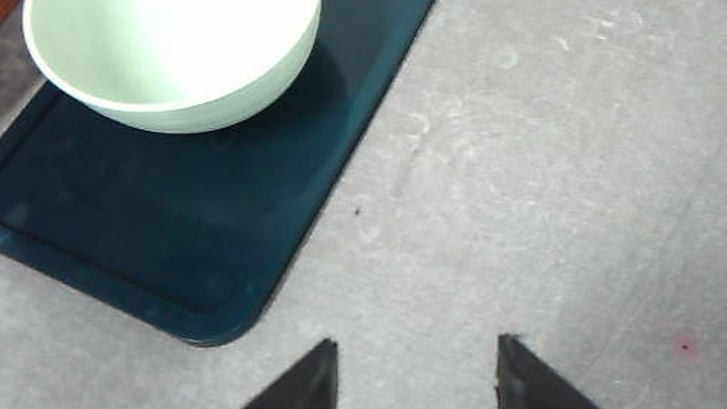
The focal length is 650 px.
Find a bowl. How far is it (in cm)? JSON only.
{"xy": [173, 7], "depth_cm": 34.3}
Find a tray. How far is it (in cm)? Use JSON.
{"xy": [175, 228], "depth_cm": 31.0}
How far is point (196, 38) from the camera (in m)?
0.35
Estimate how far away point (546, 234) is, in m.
0.31
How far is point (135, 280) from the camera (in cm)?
30.0
